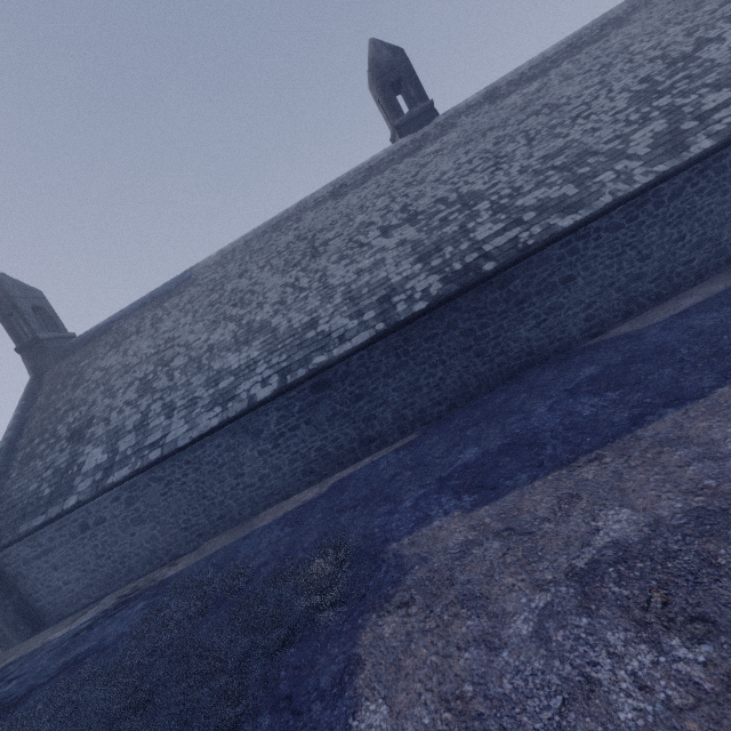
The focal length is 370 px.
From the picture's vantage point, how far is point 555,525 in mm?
4527

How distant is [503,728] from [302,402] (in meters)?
7.97

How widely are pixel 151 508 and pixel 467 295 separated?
35.7 feet

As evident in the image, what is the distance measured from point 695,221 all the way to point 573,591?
33.1 ft

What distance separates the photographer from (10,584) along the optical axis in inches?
440

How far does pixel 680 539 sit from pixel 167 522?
11830 millimetres

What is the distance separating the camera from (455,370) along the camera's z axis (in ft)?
32.3

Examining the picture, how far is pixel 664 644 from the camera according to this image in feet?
9.43

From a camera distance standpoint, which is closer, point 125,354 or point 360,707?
point 360,707

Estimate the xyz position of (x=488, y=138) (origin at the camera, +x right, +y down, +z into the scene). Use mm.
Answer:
(4357, -8045, 12969)

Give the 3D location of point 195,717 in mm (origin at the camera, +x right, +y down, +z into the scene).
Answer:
(-2085, 4331, 4492)

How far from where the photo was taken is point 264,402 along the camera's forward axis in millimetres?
9977

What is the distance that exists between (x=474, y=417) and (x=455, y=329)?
2.37 meters

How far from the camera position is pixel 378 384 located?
997 centimetres

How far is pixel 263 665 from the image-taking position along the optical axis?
4.52 m

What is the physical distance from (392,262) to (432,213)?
2.28 m

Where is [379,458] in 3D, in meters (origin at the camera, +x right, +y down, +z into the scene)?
(0.38, 2.47, 9.70)

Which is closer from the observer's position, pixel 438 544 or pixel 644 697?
pixel 644 697

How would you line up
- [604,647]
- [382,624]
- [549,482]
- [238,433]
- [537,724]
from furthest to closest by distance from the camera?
[238,433], [549,482], [382,624], [604,647], [537,724]

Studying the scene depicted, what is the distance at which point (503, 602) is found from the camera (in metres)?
3.94

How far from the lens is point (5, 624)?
36.1 feet

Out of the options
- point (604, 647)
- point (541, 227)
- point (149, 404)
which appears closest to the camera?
point (604, 647)

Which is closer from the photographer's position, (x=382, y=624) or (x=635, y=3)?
(x=382, y=624)
